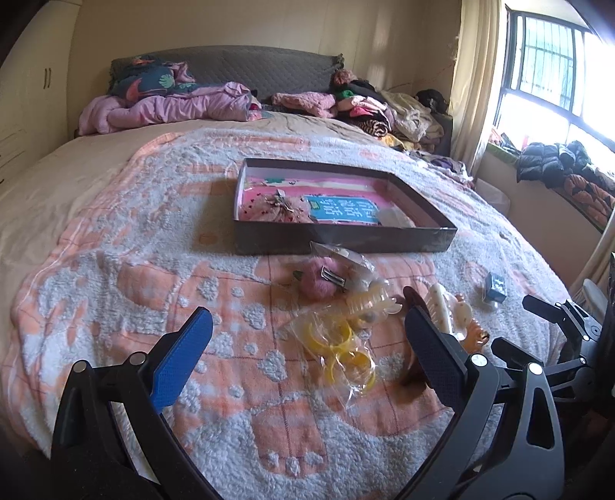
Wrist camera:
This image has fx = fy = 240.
What is the depth value of the spot at pixel column 413, row 116? [cm] Number only. Answer: 152
i need the depth for the blanket seen at column 115, row 239
[cm] Number only. Answer: 23
distance from camera to the tray seen at column 342, row 235? [cm] Number only. Answer: 25
Checking: how far is the spot at pixel column 434, row 344 from my camera right now? [cm] Number only. Answer: 8
Which of these two is further from the camera: the spot at pixel column 381, row 50, the spot at pixel column 332, row 350? Answer: spot at pixel column 381, row 50
What's the depth of the spot at pixel column 401, row 116 in this frame? [cm] Number only. Answer: 155
How far away does the spot at pixel column 195, row 142 sit from the point where this was shot? [cm] Number only. Answer: 61
Work out how far the spot at pixel column 356, row 63 is from the camera's viewpoint. [cm] Number only. Answer: 186
